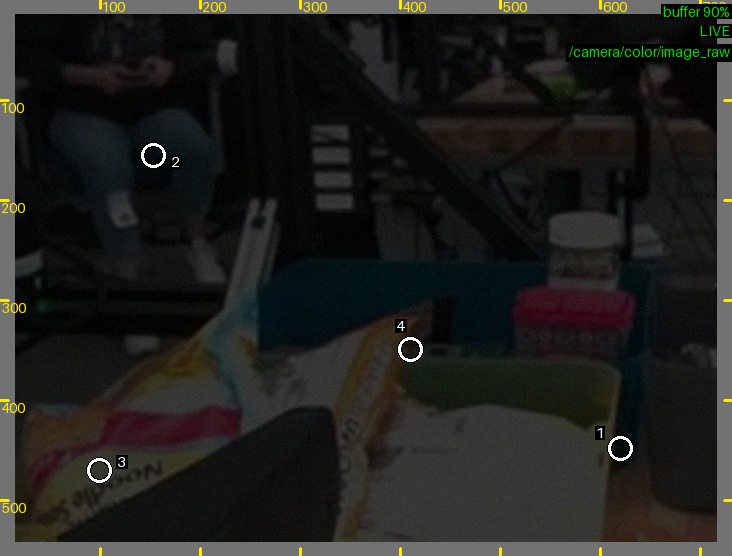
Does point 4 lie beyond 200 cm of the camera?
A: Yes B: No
B
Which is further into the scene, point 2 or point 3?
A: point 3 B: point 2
B
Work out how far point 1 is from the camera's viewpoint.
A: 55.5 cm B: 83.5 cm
A
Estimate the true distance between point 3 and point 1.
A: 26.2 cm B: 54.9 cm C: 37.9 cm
A
